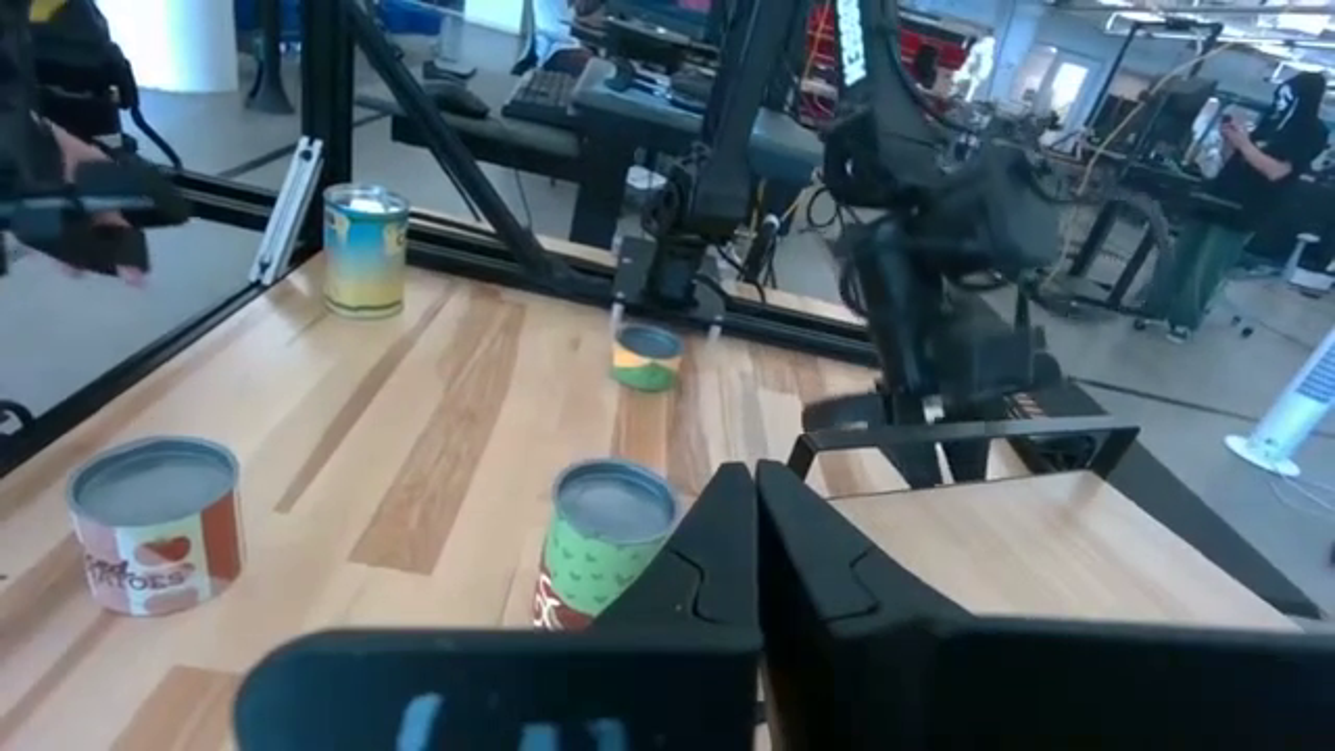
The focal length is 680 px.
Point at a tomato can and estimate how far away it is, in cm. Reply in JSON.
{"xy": [153, 520], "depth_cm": 29.3}
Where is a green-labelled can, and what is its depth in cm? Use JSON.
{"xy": [605, 537], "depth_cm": 31.4}
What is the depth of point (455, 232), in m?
0.748
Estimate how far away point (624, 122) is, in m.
1.046
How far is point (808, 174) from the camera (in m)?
1.158
